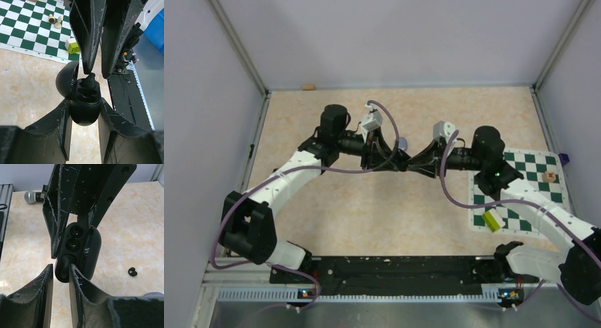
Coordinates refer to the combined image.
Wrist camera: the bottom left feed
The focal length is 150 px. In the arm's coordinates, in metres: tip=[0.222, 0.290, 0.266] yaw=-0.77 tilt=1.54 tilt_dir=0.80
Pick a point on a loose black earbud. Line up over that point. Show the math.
Loose black earbud: pixel (132, 272)
Where the gripper would land: (61, 271)
Offset right in the image ≈ 0.201 m
Offset up in the image ≈ 0.126 m
Image right, in the arm's axes = (cos(yaw), sin(yaw)) = (cos(-0.77), sin(-0.77)) = (0.718, -0.696)
Image up, in the arm's axes = (-sin(yaw), cos(yaw)) = (0.696, 0.718)
Move = offset right * image right + offset up * image up = 0.201 * (0.718, -0.696) + 0.126 * (0.696, 0.718) = (0.232, -0.049) m
Target = tip + move = (0.222, 0.290) + (0.232, -0.049) = (0.454, 0.241) m
Distance to move = sqrt(0.232^2 + (-0.049)^2) = 0.237 m
Already lined up (within 0.02 m)? 0.237 >= 0.02, so no
